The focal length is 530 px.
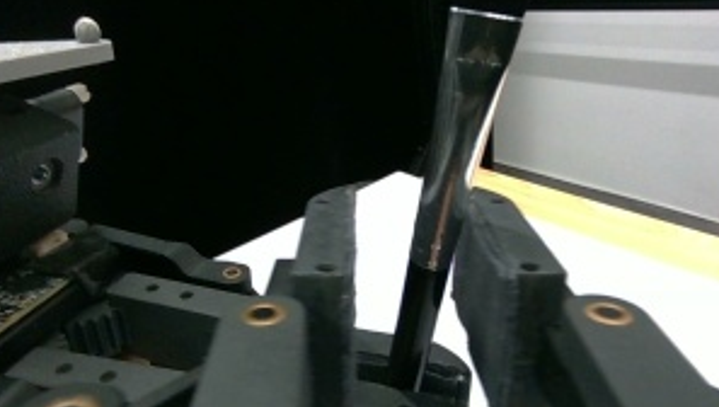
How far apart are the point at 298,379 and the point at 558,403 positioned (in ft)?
0.114

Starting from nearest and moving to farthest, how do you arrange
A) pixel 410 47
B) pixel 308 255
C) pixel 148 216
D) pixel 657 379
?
pixel 657 379, pixel 308 255, pixel 148 216, pixel 410 47

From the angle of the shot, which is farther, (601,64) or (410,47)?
(410,47)

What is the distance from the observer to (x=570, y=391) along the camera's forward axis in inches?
2.53

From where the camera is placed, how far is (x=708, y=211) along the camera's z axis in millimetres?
1400

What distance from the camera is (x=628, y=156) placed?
1.512 metres

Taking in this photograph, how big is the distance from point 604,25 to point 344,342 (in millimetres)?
1591

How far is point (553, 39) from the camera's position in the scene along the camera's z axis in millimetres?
1565

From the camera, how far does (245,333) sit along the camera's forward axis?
2.66 inches

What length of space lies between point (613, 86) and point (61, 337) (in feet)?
5.247

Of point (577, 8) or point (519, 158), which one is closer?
point (577, 8)

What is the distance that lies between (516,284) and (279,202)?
1.468 metres

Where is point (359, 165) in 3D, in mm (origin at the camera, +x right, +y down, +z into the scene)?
(1, -117, 1640)

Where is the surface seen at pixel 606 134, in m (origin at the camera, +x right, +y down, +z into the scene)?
(0.728, -0.203, 1.539)

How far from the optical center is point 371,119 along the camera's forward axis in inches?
63.71

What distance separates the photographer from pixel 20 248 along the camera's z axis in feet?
0.413

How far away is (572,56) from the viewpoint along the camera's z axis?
1.539m

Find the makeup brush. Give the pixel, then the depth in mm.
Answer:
(456,115), 78 mm
